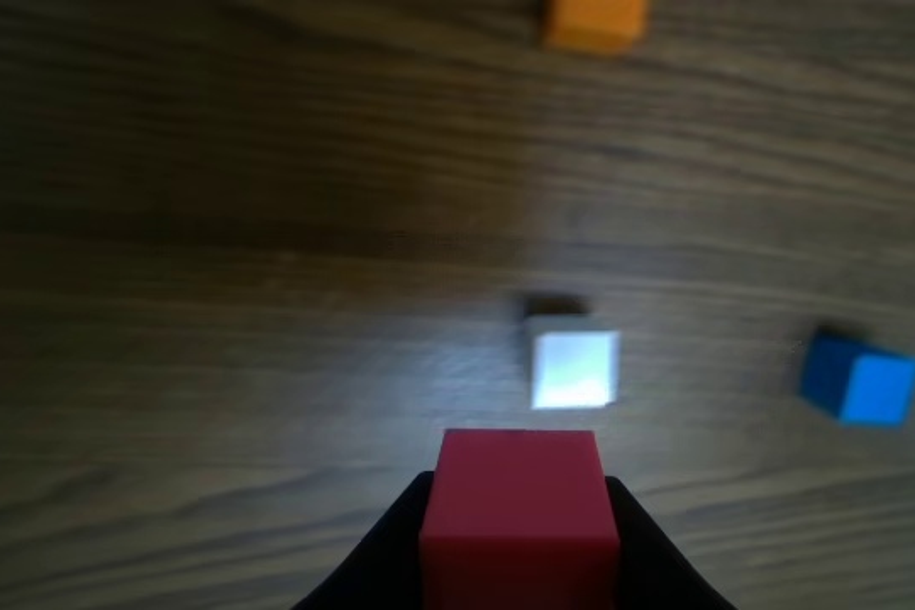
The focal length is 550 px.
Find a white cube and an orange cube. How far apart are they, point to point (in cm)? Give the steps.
White cube: pixel (575, 346), depth ≈ 18.1 cm
Orange cube: pixel (593, 26), depth ≈ 16.2 cm
Offset in the image plane ≈ 9.7 cm
Depth offset = 18.1 - 16.2 = 1.9 cm
Total distance = sqrt(offset in the image plane^2 + depth offset^2) = sqrt(9.7^2 + 1.9^2) = 9.9 cm
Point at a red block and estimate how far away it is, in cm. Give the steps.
Pixel: (517, 541)
Edge pixels: (426, 520), (612, 520)
Apparent size = 612 - 426 = 186 px
True size ≈ 2.6 cm
Distance = focal length * true size / apparent size = 550 * 2.6 / 186 = 7.7 cm
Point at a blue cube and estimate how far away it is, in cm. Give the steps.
Pixel: (859, 378)
Edge pixels: (845, 424), (869, 346)
Apparent size = sqrt((869 - 845)^2 + (424 - 346)^2) = 82 px
True size ≈ 3.0 cm
Distance = focal length * true size / apparent size = 550 * 3.0 / 82 = 20.1 cm
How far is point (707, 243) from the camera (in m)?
0.208
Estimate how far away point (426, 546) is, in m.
0.072
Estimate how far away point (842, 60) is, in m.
0.201
